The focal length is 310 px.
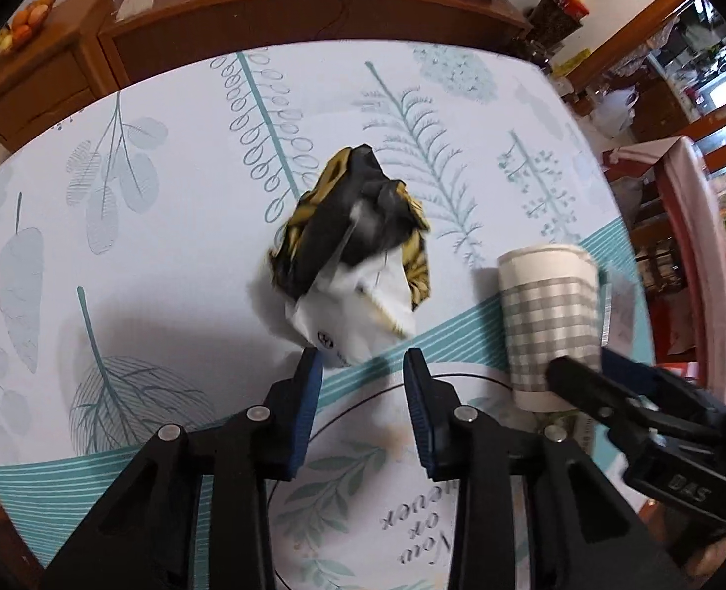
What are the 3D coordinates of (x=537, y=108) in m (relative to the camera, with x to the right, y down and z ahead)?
(0.168, -0.175, 0.214)

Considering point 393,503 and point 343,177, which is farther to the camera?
point 393,503

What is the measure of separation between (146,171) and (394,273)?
0.138m

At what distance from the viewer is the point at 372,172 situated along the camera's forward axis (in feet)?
0.299

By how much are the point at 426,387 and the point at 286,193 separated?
0.109m

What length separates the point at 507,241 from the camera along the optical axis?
6.85 inches

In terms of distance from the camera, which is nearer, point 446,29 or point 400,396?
point 400,396

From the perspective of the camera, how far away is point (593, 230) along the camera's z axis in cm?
21.1

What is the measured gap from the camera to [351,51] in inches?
6.39

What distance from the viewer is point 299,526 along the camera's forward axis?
0.394ft

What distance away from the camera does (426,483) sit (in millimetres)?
140

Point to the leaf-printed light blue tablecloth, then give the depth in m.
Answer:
(174, 171), 0.124 m

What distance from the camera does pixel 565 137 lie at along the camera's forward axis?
22.1cm

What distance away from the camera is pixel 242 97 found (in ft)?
0.453

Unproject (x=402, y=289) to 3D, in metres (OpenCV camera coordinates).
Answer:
(0.013, -0.002, 0.102)

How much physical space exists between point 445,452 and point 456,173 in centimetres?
15.7

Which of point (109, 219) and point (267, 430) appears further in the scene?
point (109, 219)

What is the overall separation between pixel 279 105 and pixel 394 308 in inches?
5.28
